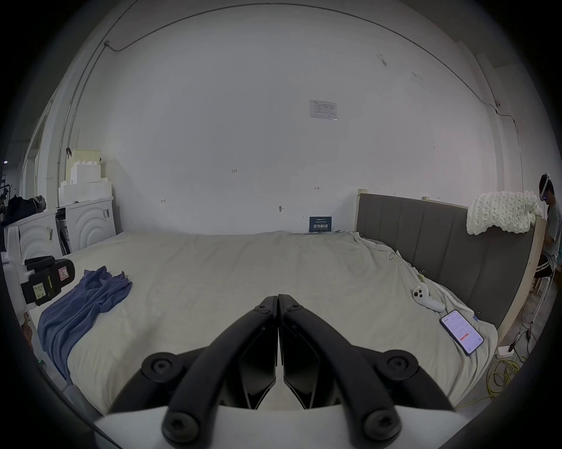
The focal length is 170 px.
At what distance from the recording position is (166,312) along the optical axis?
35.9 cm

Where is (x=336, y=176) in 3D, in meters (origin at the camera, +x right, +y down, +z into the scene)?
(0.420, -0.372, 1.191)

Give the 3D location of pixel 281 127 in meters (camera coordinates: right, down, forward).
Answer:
(0.003, -0.722, 1.092)

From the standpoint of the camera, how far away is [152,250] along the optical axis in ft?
2.510

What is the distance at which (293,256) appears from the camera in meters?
0.773

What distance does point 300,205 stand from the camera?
122.7 centimetres

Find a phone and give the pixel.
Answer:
(461, 331)

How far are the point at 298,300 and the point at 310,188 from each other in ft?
2.976

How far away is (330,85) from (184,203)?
5.035ft

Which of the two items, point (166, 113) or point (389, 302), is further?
point (166, 113)

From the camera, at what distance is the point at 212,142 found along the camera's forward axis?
42.73 inches

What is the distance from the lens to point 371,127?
1.107 m

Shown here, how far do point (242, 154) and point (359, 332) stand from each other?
3.977 ft

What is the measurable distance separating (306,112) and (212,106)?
732mm

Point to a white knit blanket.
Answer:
[500, 212]

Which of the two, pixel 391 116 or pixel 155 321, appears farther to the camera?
pixel 391 116

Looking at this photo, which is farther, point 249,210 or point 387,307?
point 249,210

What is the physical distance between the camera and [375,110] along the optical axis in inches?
42.10

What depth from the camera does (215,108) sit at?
101.9 centimetres
